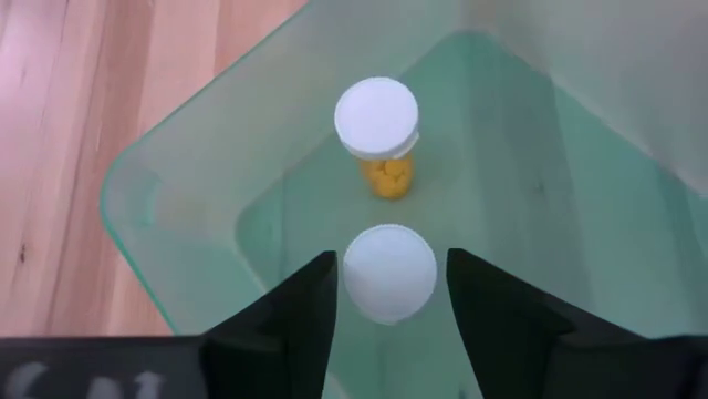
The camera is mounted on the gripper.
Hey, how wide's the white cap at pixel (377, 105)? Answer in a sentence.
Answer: The physical width of the white cap at pixel (377, 105) comes out to 26 millimeters.
